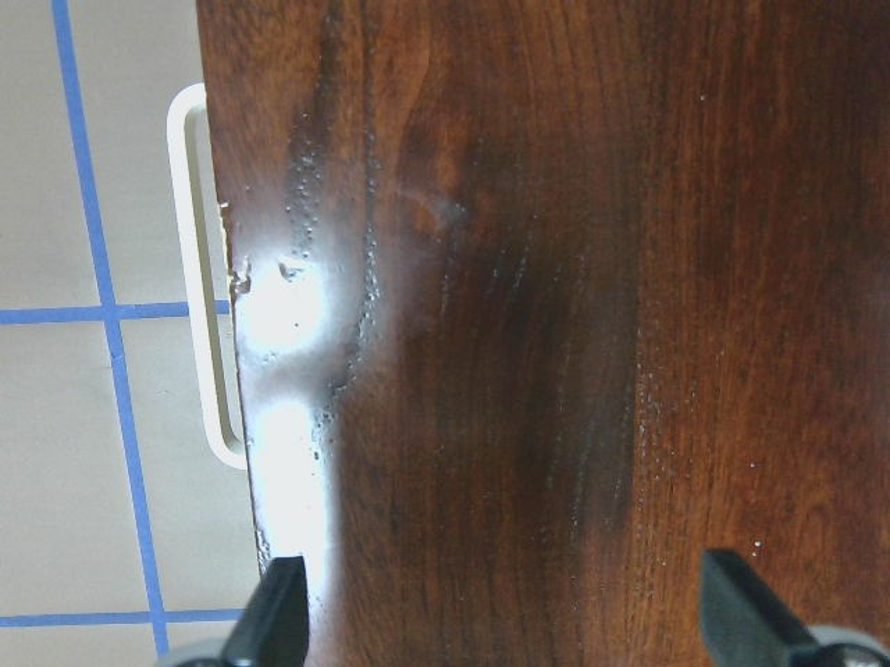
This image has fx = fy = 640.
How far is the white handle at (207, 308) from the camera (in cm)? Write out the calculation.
True size ≈ 16.3 cm
Opposite edges: (183, 91), (224, 462)
Size in pixels = √((224 - 183)² + (462 - 91)²) = 373 px
Depth = focal length × true size / size in pixels = 640 × 16.3 / 373 = 28.0 cm
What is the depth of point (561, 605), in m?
0.26
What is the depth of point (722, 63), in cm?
21.3
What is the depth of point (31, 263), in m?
0.44
